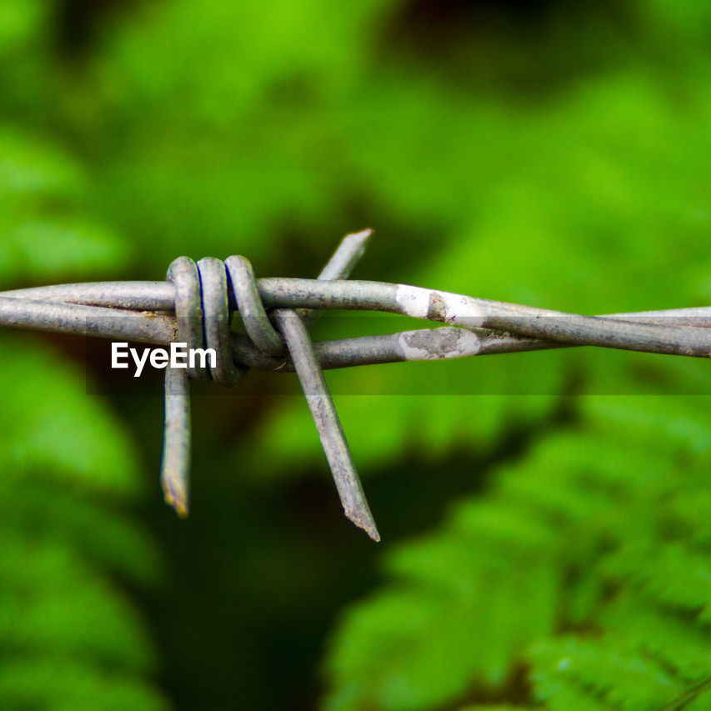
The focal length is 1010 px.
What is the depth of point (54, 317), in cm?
8.0
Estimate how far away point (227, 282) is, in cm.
7.9
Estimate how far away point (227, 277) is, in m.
0.079
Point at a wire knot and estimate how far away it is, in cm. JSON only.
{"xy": [267, 337], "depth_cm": 7.9}
